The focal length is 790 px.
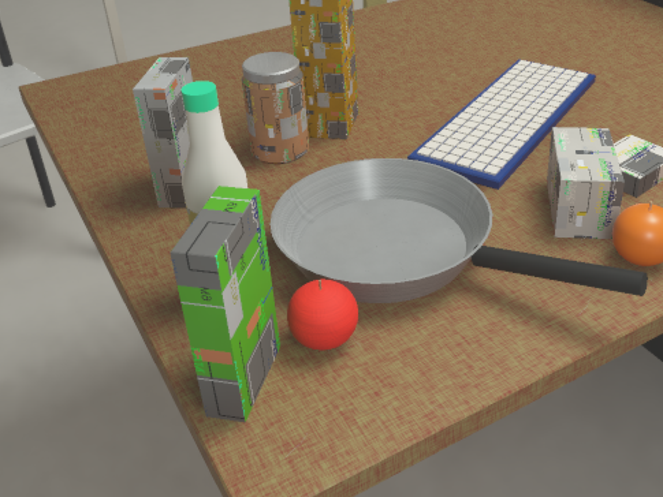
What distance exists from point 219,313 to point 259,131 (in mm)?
441

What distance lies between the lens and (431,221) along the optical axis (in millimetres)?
913

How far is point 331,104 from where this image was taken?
3.486 feet

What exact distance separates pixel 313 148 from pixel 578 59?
502 millimetres

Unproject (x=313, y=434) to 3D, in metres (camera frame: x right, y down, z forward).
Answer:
(-0.014, 0.156, 0.682)

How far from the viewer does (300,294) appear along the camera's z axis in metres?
0.742

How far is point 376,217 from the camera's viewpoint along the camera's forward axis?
92.7 centimetres

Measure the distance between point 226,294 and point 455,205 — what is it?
0.377m

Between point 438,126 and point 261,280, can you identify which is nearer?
point 261,280

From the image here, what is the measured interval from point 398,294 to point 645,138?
18.96 inches

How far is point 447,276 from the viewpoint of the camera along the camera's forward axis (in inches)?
31.32

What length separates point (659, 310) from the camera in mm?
771

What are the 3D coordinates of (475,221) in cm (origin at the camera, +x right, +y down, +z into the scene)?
(15.9, -2.9, 87.4)

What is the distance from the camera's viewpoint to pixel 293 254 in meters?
0.856

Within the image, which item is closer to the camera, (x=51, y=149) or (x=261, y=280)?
(x=261, y=280)

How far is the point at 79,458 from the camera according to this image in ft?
5.580

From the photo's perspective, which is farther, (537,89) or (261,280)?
(537,89)
